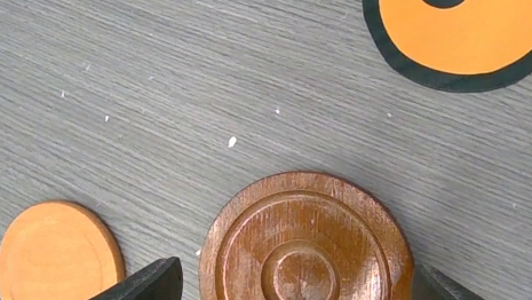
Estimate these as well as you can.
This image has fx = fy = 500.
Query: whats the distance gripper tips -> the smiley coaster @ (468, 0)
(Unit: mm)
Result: 155 millimetres away.
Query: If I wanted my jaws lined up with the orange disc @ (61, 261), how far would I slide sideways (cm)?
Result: Approximately 13.8 centimetres to the left.
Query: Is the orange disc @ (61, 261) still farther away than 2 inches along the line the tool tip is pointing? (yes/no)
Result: Yes.
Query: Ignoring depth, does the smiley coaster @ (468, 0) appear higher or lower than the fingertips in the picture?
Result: In the picture, the smiley coaster @ (468, 0) appears higher than the fingertips.
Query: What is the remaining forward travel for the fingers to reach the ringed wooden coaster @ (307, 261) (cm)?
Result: 5.5 centimetres from the fingertips.
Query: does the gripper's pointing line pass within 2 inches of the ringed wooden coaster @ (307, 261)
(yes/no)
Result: No.
